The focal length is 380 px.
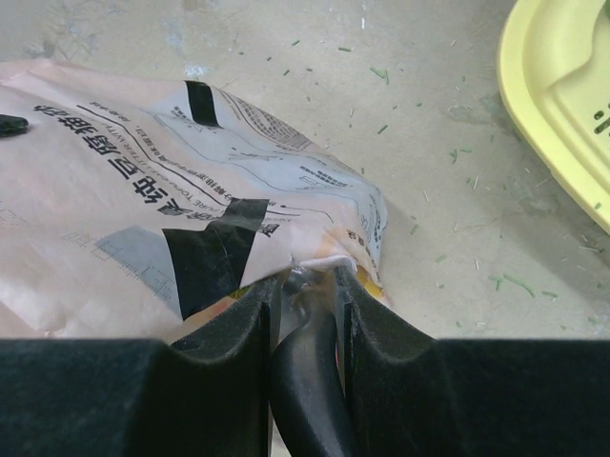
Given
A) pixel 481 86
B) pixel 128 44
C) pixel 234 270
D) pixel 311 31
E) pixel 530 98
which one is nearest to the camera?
pixel 234 270

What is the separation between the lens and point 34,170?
12.7 centimetres

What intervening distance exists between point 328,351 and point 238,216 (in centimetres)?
7.1

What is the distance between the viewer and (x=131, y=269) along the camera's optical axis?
11.4 cm

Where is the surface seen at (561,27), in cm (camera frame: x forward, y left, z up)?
(20.1, -13.6, 11.2)

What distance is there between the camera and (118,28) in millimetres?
365

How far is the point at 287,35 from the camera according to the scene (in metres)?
0.34

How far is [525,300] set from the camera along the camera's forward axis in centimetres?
31.0

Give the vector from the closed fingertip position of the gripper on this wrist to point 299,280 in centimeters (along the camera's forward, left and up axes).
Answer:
(-0.8, 0.3, -0.2)

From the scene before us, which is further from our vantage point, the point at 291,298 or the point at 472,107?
the point at 472,107

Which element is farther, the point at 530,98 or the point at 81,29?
the point at 81,29

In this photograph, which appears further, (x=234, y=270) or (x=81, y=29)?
(x=81, y=29)

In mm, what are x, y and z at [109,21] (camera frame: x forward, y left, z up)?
(366, 200, 210)

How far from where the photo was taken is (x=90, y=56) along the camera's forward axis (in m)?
0.37

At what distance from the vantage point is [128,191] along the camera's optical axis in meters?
0.14

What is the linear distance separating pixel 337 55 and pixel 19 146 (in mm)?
267

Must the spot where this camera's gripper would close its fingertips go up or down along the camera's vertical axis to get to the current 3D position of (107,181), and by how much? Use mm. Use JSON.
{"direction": "up", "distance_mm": 35}

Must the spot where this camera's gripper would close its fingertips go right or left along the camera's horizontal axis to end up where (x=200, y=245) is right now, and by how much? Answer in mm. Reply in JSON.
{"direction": "left", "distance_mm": 37}

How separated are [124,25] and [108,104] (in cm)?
25.5

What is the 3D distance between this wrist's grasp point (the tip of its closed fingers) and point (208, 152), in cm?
7.9

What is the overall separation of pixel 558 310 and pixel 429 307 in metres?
0.10

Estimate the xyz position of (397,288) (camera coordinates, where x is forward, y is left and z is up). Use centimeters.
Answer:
(32.9, -7.6, -4.8)

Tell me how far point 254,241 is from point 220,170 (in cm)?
5.3

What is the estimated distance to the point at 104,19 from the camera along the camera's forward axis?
1.204 feet

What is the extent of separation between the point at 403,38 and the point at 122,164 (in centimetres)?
26.8

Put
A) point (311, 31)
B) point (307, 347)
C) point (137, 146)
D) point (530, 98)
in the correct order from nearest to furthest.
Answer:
point (307, 347) → point (137, 146) → point (530, 98) → point (311, 31)

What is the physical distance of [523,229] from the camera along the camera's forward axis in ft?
1.01
